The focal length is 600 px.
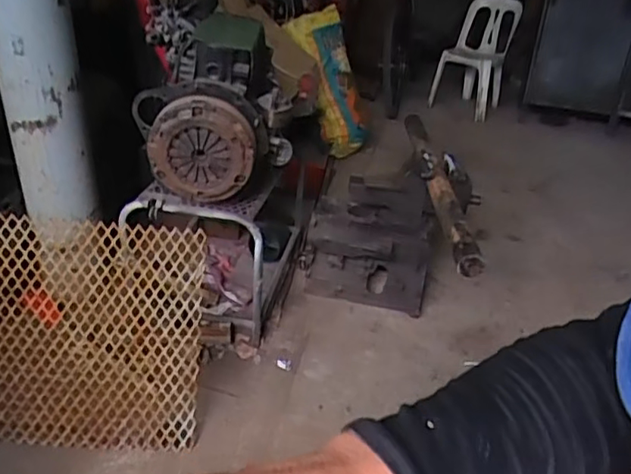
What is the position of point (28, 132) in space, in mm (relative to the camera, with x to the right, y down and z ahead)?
(-870, -316, 1821)

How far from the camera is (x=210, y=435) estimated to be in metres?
1.720

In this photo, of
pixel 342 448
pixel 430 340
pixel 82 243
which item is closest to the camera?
pixel 342 448

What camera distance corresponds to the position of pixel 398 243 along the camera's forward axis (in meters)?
2.219

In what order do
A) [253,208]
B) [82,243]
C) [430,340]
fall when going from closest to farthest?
[82,243] < [253,208] < [430,340]

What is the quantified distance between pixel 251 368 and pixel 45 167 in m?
0.909

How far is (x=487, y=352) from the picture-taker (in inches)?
82.15

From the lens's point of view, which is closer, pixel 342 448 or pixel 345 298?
pixel 342 448

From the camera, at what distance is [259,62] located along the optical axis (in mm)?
1858

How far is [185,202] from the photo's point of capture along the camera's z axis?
5.943 ft

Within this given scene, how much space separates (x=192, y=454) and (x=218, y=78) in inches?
40.91

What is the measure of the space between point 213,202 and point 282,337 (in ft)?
1.911

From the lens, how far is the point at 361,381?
1911mm

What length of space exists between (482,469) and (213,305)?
1.884 meters

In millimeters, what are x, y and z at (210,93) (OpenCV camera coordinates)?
(-290, -395, 1653)

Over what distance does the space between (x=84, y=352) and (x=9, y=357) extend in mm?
195

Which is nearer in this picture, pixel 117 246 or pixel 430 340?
pixel 117 246

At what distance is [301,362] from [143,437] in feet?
1.906

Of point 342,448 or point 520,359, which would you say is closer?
point 342,448

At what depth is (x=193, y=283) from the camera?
1.594m

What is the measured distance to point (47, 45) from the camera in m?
1.723

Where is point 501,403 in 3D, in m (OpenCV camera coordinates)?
(0.094, 0.085, 0.302)

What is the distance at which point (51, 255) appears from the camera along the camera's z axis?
153.7 centimetres
